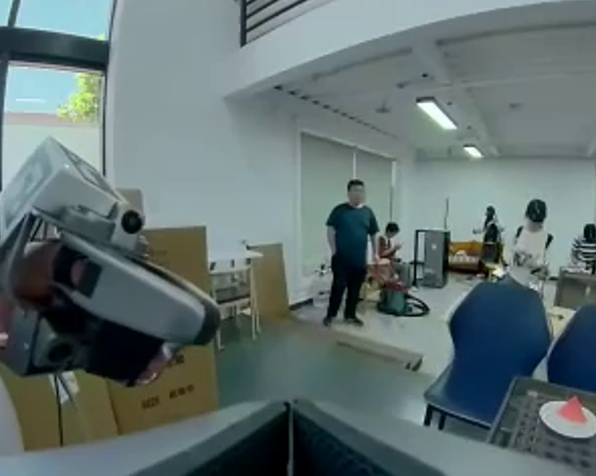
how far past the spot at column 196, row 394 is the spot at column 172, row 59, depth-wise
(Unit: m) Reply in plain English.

Close to 1.19 metres.

